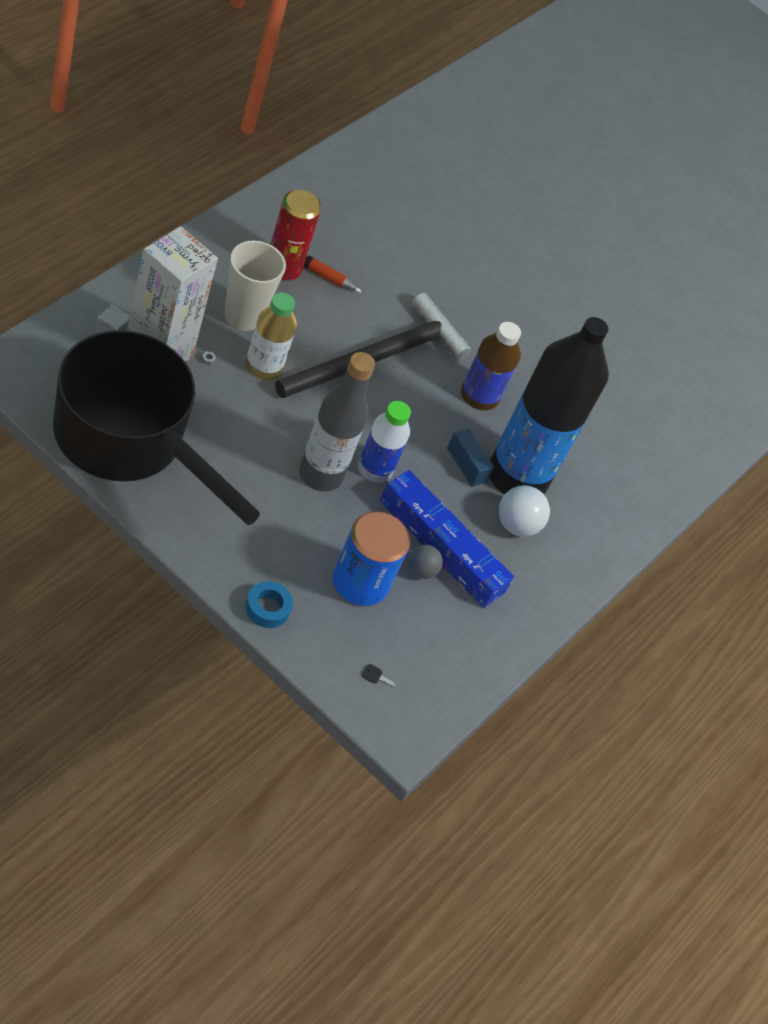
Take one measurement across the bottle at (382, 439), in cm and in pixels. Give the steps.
Actual size ≈ 4.7 cm
Opposite edges: (369, 434), (403, 448)
Size in the image = sqrt((403 - 369)^2 + (448 - 434)^2) = 37 px
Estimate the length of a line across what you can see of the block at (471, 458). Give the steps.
Actual size ≈ 7.9 cm
Opposite edges: (454, 432), (486, 482)
Size in the image = sqrt((486 - 454)^2 + (482 - 432)^2) = 59 px
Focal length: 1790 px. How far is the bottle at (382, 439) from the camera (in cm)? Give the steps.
Depth = focal length * actual size / size in the image = 1790 * 4.7 / 37 = 227.4 cm
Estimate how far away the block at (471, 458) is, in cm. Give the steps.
Depth = focal length * actual size / size in the image = 1790 * 7.9 / 59 = 239.7 cm
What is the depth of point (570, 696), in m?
3.026
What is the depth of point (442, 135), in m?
2.770
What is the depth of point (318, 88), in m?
3.736
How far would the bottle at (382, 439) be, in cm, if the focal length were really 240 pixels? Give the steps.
Depth = focal length * actual size / size in the image = 240 * 4.7 / 37 = 30.5 cm
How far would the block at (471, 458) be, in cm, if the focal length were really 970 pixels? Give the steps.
Depth = focal length * actual size / size in the image = 970 * 7.9 / 59 = 129.9 cm
